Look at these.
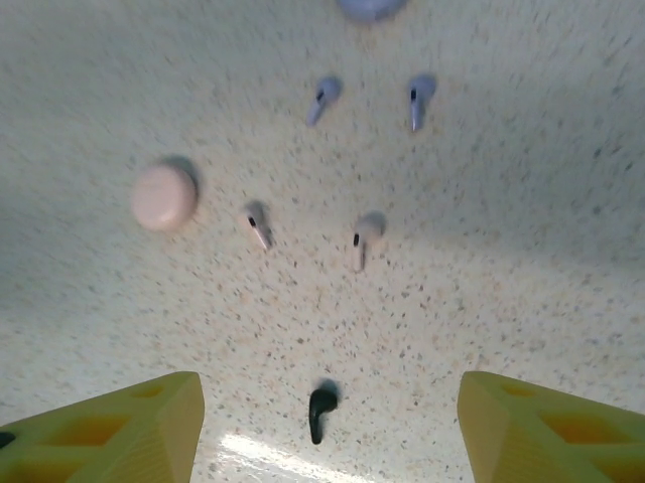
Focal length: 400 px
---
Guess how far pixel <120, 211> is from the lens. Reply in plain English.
Roughly 30.6 centimetres from the viewpoint.

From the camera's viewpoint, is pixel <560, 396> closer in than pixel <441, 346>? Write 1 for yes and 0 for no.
1

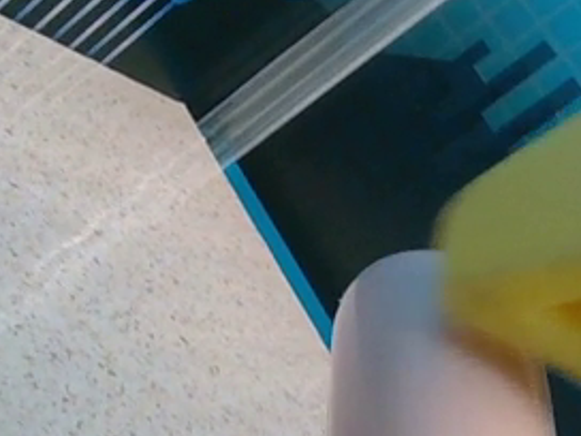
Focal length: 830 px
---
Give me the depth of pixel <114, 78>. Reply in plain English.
69.3 centimetres, roughly.

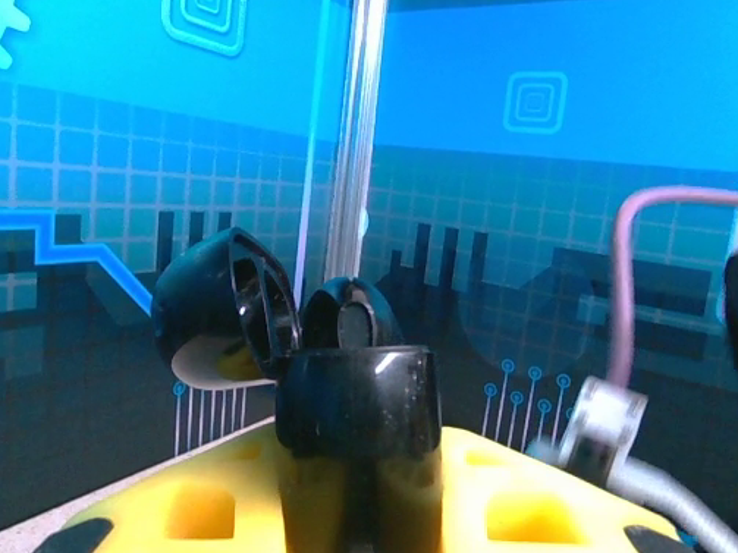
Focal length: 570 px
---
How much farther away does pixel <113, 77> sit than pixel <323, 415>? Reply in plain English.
47.2 centimetres.

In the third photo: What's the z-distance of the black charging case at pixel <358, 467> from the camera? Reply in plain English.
Somewhere near 6.1 centimetres.

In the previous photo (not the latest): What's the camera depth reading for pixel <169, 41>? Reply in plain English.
70.7 centimetres, roughly.

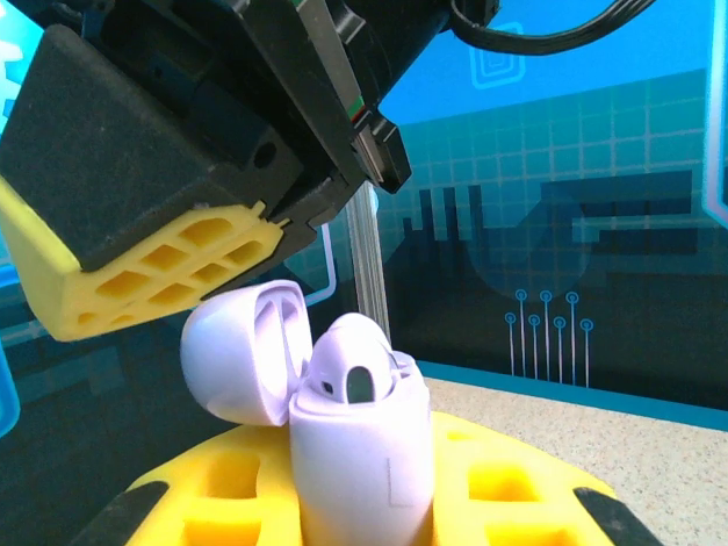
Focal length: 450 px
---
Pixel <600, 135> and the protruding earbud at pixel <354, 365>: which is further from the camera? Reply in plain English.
I'd go with pixel <600, 135>.

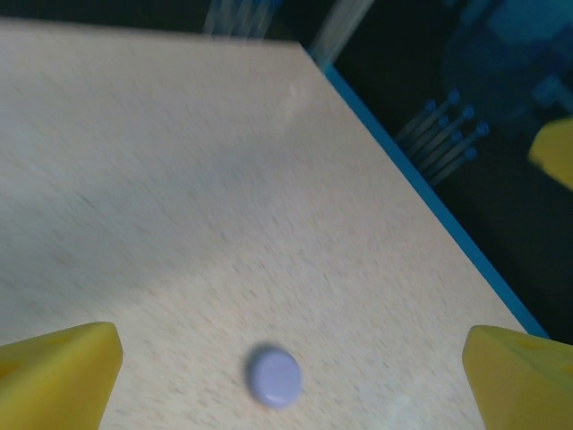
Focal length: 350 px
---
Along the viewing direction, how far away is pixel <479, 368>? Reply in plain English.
Close to 9.0 centimetres.

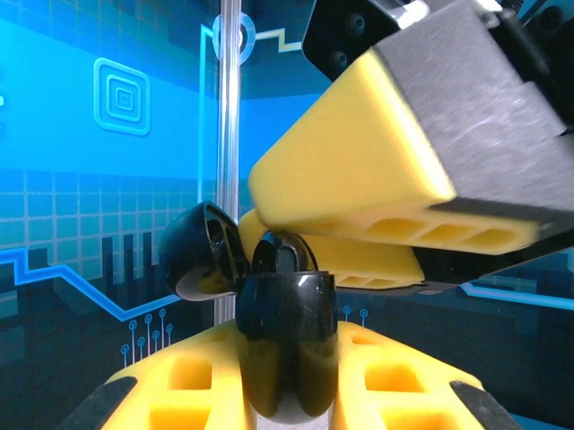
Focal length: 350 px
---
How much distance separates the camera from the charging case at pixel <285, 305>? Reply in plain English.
About 6.3 centimetres.

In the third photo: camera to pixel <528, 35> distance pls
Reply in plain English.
Somewhere near 71.0 centimetres.

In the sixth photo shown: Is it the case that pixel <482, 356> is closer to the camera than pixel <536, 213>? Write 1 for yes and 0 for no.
0

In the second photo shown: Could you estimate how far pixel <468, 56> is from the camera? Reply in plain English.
Looks like 75.4 centimetres.

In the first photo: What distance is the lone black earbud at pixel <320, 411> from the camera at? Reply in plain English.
Looks like 22.6 centimetres.

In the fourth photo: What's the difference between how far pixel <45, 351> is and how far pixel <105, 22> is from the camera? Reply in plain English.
Pixel <45, 351> is 34.1 centimetres farther back.

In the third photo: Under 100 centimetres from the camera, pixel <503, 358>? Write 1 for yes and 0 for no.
1

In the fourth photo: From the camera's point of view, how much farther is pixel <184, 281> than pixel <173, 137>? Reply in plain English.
Roughly 2.8 centimetres farther from the camera.

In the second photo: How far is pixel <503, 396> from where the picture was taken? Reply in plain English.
Roughly 6.6 centimetres from the viewpoint.

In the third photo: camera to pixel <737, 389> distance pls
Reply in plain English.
About 63.3 centimetres from the camera.

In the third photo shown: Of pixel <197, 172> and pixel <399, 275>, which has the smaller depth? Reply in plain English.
That's pixel <197, 172>.

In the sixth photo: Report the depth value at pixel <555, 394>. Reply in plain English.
The depth is 60.6 centimetres.

